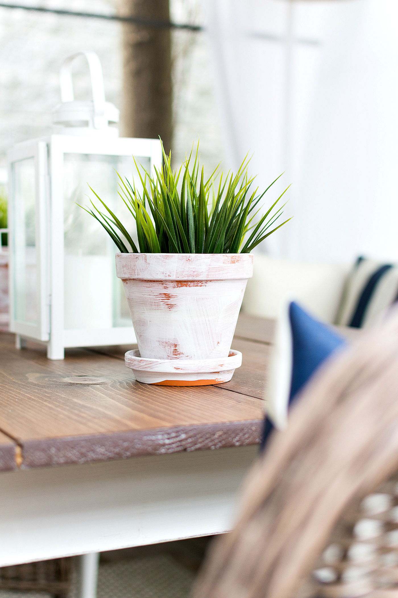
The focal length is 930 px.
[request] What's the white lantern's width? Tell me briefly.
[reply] About 0.158 m.
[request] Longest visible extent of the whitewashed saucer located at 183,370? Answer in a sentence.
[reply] My estimate is 0.123 m.
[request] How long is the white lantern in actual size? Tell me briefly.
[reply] About 0.399 m, I think.
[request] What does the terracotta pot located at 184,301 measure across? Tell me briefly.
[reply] Best guess: 0.120 m.
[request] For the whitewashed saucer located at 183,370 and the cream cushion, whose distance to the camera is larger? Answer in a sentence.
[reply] The cream cushion is deeper.
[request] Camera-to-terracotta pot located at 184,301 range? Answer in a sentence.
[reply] That's 0.972 m.
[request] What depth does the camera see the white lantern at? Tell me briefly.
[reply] Roughly 1.197 m.
